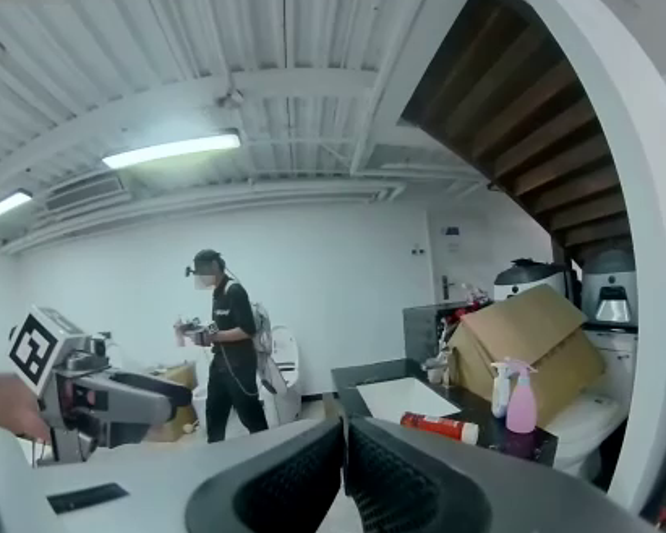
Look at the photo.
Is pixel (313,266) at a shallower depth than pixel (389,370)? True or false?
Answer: false
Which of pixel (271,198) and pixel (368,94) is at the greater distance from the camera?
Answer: pixel (271,198)
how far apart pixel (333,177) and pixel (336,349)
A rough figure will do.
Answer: approximately 2.1 metres
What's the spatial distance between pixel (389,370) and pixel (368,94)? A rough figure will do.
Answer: approximately 1.9 metres
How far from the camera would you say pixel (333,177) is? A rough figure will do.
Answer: approximately 3.0 metres
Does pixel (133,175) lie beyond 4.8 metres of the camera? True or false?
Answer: false
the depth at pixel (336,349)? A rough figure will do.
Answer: approximately 2.9 metres
